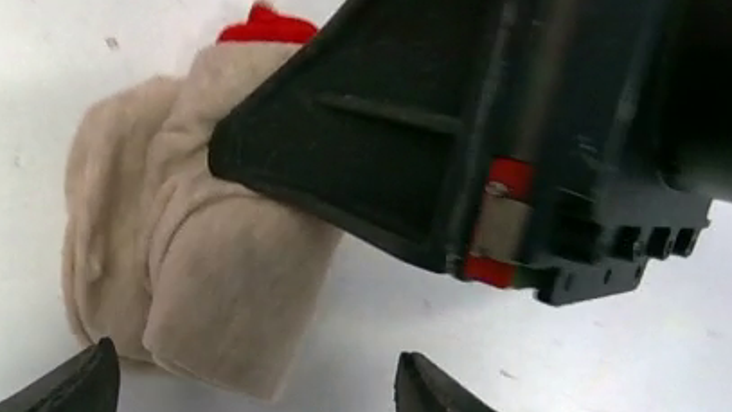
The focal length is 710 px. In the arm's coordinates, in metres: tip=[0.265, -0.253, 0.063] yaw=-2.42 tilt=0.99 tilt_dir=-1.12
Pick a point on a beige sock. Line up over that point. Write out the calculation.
Beige sock: pixel (189, 268)
Going straight down, the gripper lands at: (233, 361)
Offset right in the picture ≈ -0.011 m
Offset up in the picture ≈ 0.021 m
Picture right, in the arm's axes = (cos(yaw), sin(yaw)) = (cos(-2.42), sin(-2.42)) = (-0.751, -0.661)
Picture up, in the arm's axes = (-sin(yaw), cos(yaw)) = (0.661, -0.751)
Move = offset right × picture right + offset up × picture up = -0.011 × (-0.751, -0.661) + 0.021 × (0.661, -0.751) = (0.022, -0.009) m
New position = tip + move = (0.265, -0.253) + (0.022, -0.009) = (0.287, -0.262) m
Length of the move = √(0.022² + (-0.009)²) = 0.024 m
Lined up already (within 0.02 m)? 0.024 ≥ 0.02, so no
